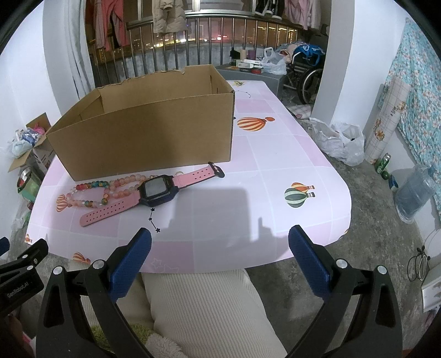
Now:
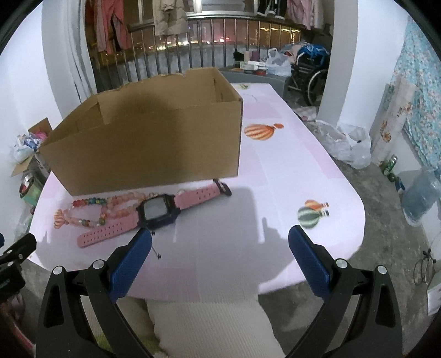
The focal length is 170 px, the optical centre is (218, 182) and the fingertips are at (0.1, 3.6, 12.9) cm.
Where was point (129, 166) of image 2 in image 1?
[131, 150]
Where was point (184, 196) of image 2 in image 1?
[182, 177]
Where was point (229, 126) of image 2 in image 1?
[222, 116]
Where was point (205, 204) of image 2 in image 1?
[201, 184]
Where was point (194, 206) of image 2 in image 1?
[191, 185]
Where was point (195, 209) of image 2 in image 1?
[191, 187]
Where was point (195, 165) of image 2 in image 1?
[192, 149]
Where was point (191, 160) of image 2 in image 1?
[188, 146]
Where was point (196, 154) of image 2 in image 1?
[193, 139]
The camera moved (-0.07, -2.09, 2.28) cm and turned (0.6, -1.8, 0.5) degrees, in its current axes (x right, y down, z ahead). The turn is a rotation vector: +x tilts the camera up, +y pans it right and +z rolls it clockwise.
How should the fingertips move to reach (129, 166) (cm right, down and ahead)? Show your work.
Same point in image 1: (131, 150)
Lens distortion: too large to triangulate
Depth by eye ≈ 19.4 cm
Right of the camera ≈ -11.4 cm
Down from the camera ≈ -2.0 cm
From the fingertips = (right, down, depth) - fingertips = (-11.4, -2.0, 19.4) - (0.1, 3.6, 12.9) = (-11.5, -5.6, 6.5) cm
Between the fingers? no
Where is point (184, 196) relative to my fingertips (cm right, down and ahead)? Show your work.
Same point in image 1: (182, 177)
Lens distortion: small
With the camera's turn undone = (182, 177) rotated by (-0.6, 1.8, -0.5) degrees = (188, 179)
Disparity in y = 179 - 196 = -17 px
Pixels from centre = 179 - 182 = -3 px
Depth = (focal length × move down - pixels from centre × move ahead) / disparity = (170 × (-2.09) - (-3) × 2.28) / (-17) = (-355.3 - (-6.84)) / (-17) = -348.46 / (-17) = 20.5 cm
Right of the camera = (x - centre x) × depth / focal length = (184 - 218) × 20.5 / 170 = -4.1 cm
Down from the camera = (y - centre y) × depth / focal length = (196 - 182) × 20.5 / 170 = 1.7 cm
From the fingertips = (right, down, depth) - fingertips = (-4.1, 1.7, 20.5) - (0.1, 3.6, 12.9) = (-4.2, -1.9, 7.6) cm
Between the fingers? no
